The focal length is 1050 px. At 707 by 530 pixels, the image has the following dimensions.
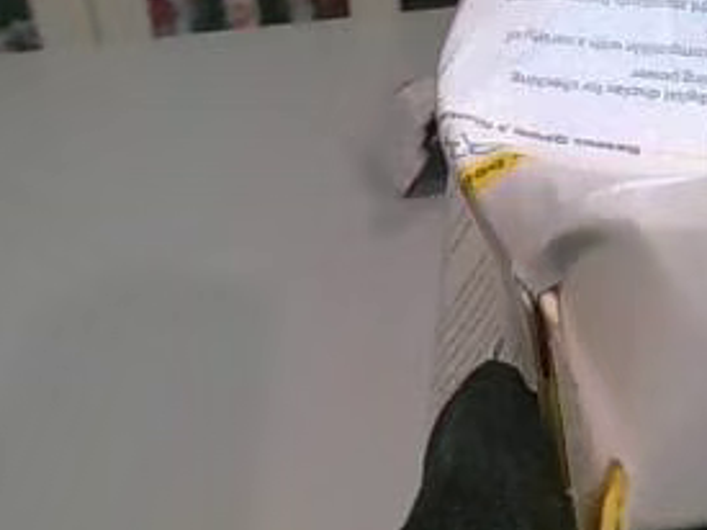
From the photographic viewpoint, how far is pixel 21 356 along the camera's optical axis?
408 millimetres

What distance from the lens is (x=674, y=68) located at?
10.5 cm

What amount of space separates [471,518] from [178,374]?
1.082 feet

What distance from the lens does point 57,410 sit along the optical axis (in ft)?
1.222

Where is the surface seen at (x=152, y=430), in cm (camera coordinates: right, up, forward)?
(-6.6, -5.6, 35.7)

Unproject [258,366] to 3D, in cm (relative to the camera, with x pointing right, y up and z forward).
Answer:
(-3.3, -3.8, 38.5)

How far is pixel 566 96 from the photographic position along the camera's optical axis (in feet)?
0.347

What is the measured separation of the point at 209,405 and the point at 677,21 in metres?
0.281

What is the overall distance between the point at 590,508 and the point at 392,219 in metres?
0.410

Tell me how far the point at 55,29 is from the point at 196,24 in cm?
17.2

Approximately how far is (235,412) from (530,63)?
10.48 inches

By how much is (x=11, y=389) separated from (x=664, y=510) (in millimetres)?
356

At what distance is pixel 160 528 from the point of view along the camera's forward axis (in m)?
0.312

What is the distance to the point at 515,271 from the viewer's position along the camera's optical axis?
0.096 metres

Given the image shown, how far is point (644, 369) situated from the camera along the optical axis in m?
0.065

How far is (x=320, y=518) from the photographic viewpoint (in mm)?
307

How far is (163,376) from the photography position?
1.268ft

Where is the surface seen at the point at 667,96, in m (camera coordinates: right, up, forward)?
(0.031, 0.017, 0.102)
